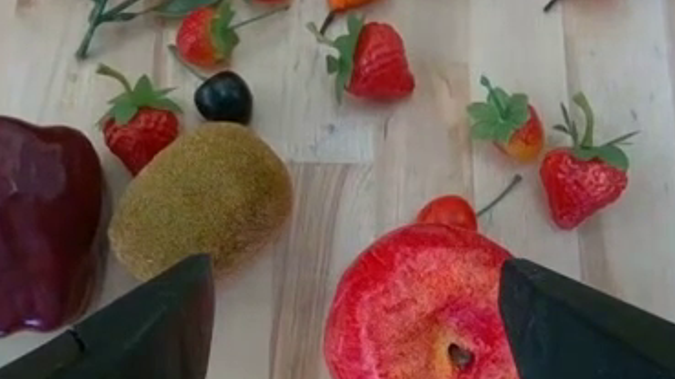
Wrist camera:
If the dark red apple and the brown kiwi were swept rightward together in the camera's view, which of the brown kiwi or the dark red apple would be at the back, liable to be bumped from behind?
the dark red apple
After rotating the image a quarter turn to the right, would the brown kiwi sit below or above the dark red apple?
below
